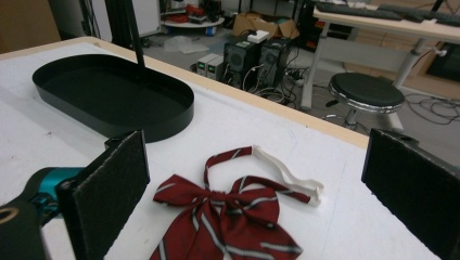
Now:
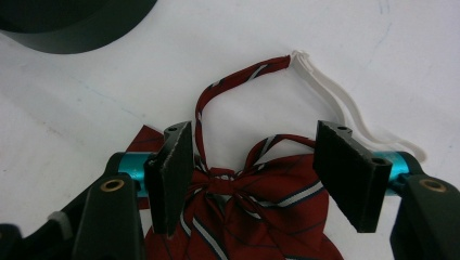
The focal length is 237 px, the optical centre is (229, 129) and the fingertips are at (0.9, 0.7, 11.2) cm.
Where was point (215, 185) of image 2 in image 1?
[215, 196]
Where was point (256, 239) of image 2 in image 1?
[240, 227]
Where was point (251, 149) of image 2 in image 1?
[234, 181]
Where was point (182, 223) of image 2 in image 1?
[194, 221]
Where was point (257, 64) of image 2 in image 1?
[236, 149]
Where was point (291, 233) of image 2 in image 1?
[260, 218]
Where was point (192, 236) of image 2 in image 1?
[200, 228]
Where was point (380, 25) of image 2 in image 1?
[292, 142]
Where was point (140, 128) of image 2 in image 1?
[171, 175]
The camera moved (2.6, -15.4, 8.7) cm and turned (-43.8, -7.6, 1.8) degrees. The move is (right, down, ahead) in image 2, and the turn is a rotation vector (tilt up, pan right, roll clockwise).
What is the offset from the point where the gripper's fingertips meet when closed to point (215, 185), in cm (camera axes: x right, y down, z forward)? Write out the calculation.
Same point in image 1: (215, 196)
Lens distortion: small
With the camera's turn undone = (215, 196) rotated by (43.8, 7.6, -1.8) degrees = (247, 2)
Parallax in y = 2 - 185 = -183 px
Pixels from centre = 2 - 129 = -127 px
Depth = (focal length × move down - pixels from centre × move ahead) / parallax = (237 × (-15.4) - (-127) × 8.7) / (-183) = (-3649.8 - (-1104.9)) / (-183) = -2544.9 / (-183) = 13.9 cm
Right of the camera = (x - centre x) × depth / focal length = (215 - 229) × 13.9 / 237 = -0.8 cm
Down from the camera = (y - centre y) × depth / focal length = (185 - 129) × 13.9 / 237 = 3.3 cm
Offset = (right, down, depth) - fingertips = (-0.8, 3.3, 13.9) - (0.9, 0.7, 11.2) = (-1.7, 2.6, 2.7) cm
Would the fingertips close on that exact spot? no
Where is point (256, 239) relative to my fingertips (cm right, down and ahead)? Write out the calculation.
Same point in image 1: (240, 227)
Lens distortion: small
With the camera's turn undone = (240, 227) rotated by (43.8, 7.6, -1.8) degrees = (273, 35)
Parallax in y = 35 - 239 = -204 px
Pixels from centre = 35 - 129 = -94 px
Depth = (focal length × move down - pixels from centre × move ahead) / parallax = (237 × (-15.4) - (-94) × 8.7) / (-204) = (-3649.8 - (-817.8)) / (-204) = -2832 / (-204) = 13.9 cm
Right of the camera = (x - centre x) × depth / focal length = (256 - 229) × 13.9 / 237 = 1.6 cm
Down from the camera = (y - centre y) × depth / focal length = (239 - 129) × 13.9 / 237 = 6.5 cm
Offset = (right, down, depth) - fingertips = (1.6, 6.5, 13.9) - (0.9, 0.7, 11.2) = (0.7, 5.8, 2.7) cm
Would the fingertips close on that exact spot? no
